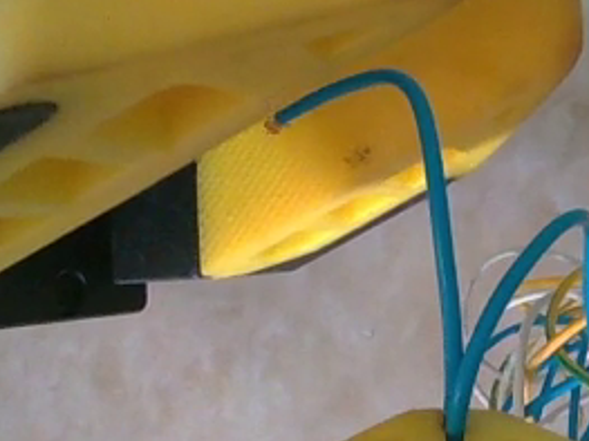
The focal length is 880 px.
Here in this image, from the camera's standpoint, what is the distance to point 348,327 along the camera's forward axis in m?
0.30

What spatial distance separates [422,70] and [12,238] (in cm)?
5.0

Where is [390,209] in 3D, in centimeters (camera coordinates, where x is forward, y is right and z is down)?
(12.9, 1.4, -0.2)

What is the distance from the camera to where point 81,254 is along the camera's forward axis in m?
0.14

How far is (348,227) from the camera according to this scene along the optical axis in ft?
0.42

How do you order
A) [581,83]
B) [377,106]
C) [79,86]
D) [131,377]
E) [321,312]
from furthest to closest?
[131,377], [321,312], [581,83], [377,106], [79,86]

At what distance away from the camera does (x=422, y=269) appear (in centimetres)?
29.3

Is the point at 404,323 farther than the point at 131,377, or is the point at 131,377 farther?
the point at 131,377

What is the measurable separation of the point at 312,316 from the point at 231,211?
0.636 ft

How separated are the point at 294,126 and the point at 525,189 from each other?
17.4 cm

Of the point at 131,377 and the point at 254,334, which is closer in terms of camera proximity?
the point at 254,334

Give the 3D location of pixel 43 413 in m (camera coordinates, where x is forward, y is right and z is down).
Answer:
(0.395, -0.101, 0.078)

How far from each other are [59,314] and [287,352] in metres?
0.19

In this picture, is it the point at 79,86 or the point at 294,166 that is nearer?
the point at 79,86

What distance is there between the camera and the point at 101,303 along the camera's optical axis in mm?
142

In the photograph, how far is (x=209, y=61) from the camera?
0.211 ft

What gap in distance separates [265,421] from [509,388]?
9.8cm

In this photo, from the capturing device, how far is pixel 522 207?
276mm

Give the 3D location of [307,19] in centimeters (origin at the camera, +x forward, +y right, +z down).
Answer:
(6.3, 0.1, -1.5)

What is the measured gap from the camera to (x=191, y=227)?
0.430 feet

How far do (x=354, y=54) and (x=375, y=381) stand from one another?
22.3 centimetres

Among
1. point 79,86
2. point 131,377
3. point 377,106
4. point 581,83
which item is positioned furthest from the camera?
point 131,377

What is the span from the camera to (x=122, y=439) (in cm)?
35.5
